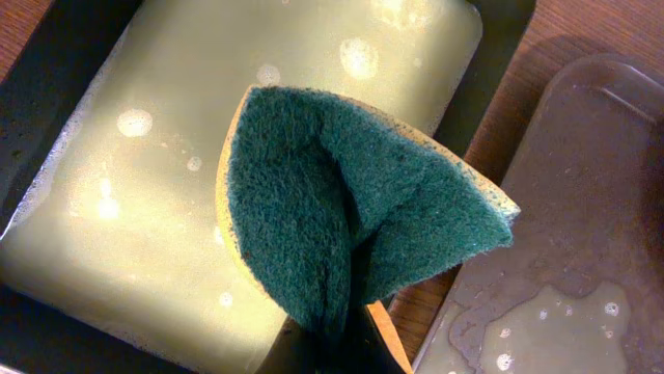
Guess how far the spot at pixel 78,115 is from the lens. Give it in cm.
That's 17.1 centimetres.
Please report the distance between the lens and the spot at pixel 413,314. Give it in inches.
Close to 7.8 inches.
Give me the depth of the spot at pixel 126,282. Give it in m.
Roughly 0.173 metres from the viewpoint.
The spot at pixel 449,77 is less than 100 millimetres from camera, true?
no
